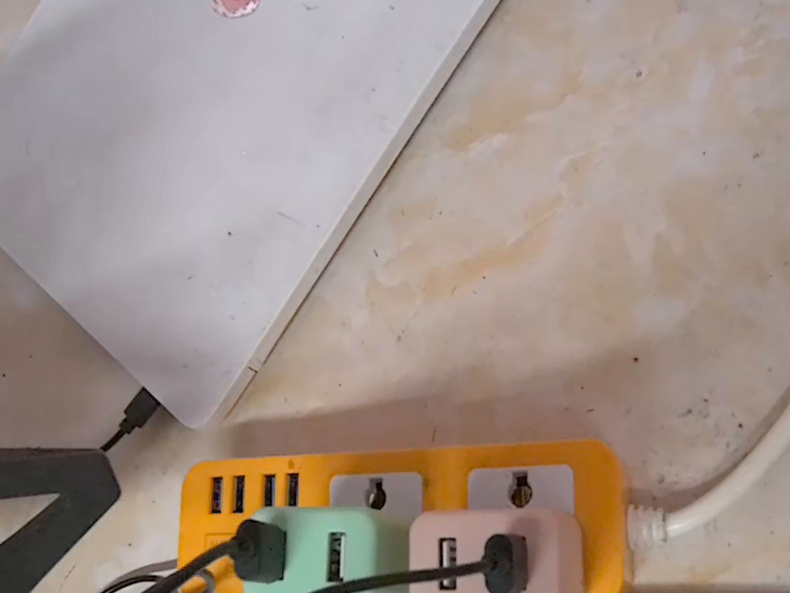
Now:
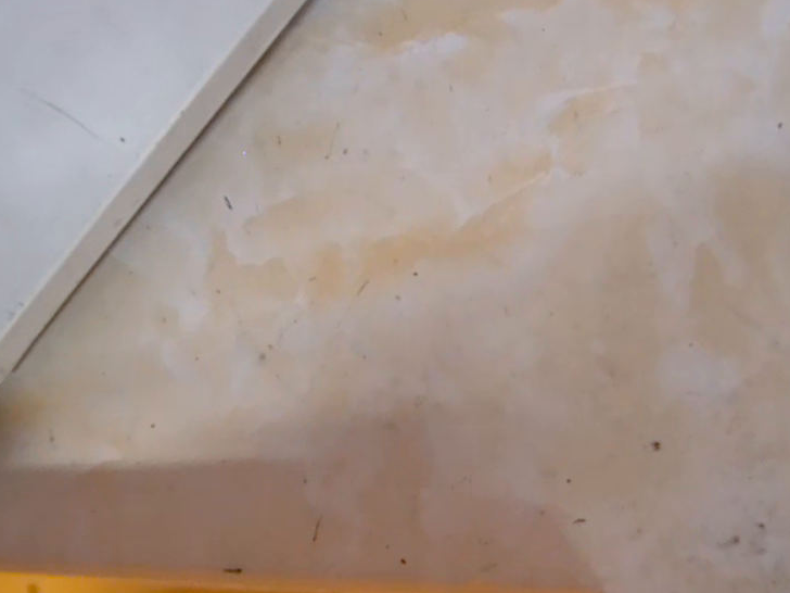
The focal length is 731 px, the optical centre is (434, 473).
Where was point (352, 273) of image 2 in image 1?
[447, 282]
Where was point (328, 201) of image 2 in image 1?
[432, 243]
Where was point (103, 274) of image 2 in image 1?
[309, 303]
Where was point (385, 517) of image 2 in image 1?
[474, 421]
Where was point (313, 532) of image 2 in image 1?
[432, 435]
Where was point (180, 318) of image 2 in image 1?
[352, 322]
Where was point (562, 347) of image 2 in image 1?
[575, 308]
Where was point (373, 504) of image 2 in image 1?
[466, 415]
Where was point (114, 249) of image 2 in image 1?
[314, 289]
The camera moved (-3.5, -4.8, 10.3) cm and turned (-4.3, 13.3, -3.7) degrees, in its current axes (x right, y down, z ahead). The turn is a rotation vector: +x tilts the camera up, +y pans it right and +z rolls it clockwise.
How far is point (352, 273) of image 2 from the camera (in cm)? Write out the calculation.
Same point in image 1: (447, 282)
Lens distortion: small, but non-square pixels can throw off triangulation
Estimated depth ≈ 16.9 cm
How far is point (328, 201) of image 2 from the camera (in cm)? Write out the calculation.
Same point in image 1: (432, 243)
Lens distortion: small, but non-square pixels can throw off triangulation
Estimated depth ≈ 17.1 cm
